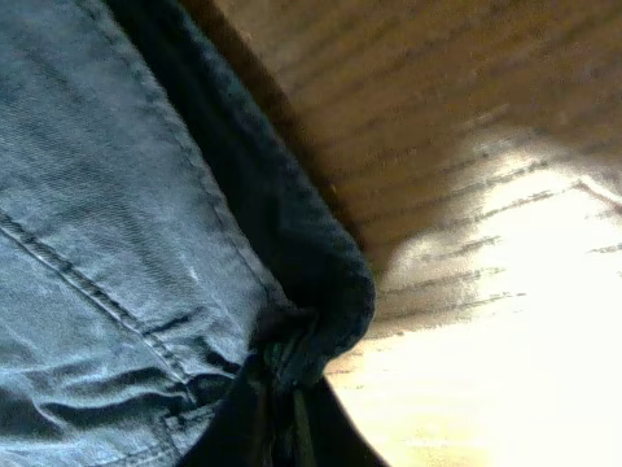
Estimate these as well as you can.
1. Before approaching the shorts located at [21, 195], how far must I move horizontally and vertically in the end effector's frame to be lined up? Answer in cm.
You'd move 6.1 cm left and 3.8 cm up.
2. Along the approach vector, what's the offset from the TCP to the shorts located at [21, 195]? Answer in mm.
Roughly 21 mm.
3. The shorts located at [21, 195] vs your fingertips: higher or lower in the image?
In the image, the shorts located at [21, 195] appears higher than the fingertips.
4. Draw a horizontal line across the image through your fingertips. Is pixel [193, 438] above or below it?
Pixel [193, 438] appears below the fingertips in the image.
